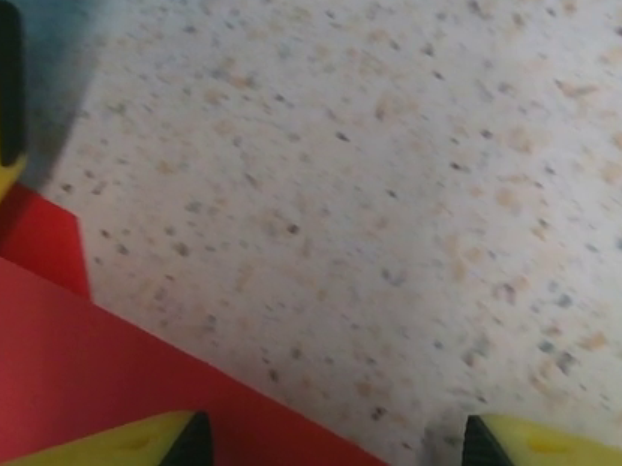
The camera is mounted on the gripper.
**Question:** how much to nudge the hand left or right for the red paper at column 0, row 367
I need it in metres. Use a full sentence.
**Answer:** The lateral shift required before the jaws line up with the red paper at column 0, row 367 is 0.070 metres left.

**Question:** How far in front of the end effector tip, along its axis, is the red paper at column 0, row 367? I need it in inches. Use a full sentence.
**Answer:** The axial distance from the jaws to the red paper at column 0, row 367 is 1.0 inches.

